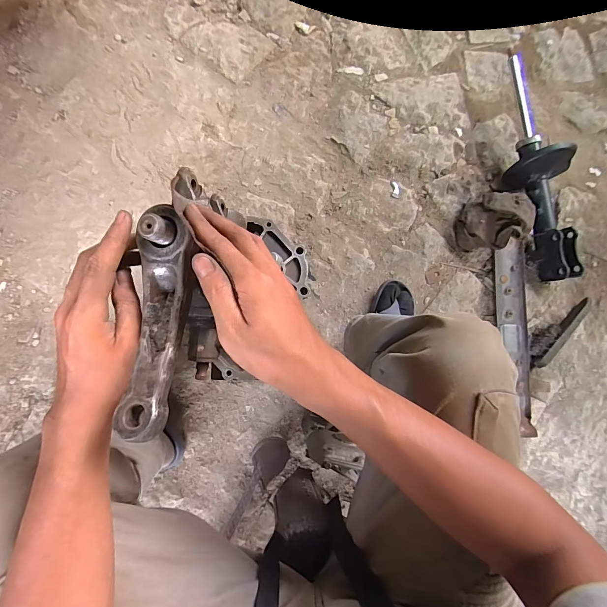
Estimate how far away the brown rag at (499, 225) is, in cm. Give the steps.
Edge pixels: (454, 222), (534, 222)
Physical size ~ 20.0 cm
Size in pixels = 534 - 454 = 80 px
Focal length ~ 330 px
Depth = focal length * physical size / size in pixels = 330 * 20.0 / 80 = 82.5 cm
